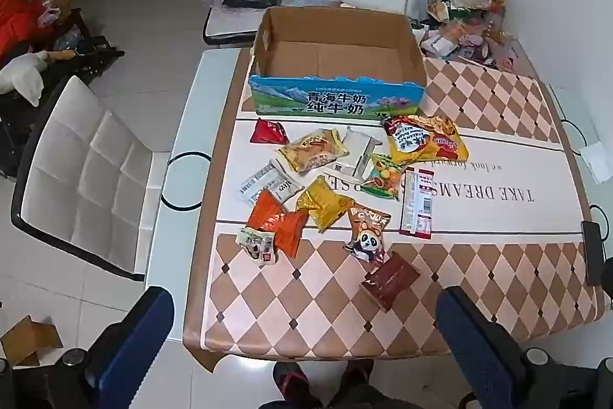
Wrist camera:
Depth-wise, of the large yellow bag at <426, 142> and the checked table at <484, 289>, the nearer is the checked table.
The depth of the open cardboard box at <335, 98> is 58.9 cm.
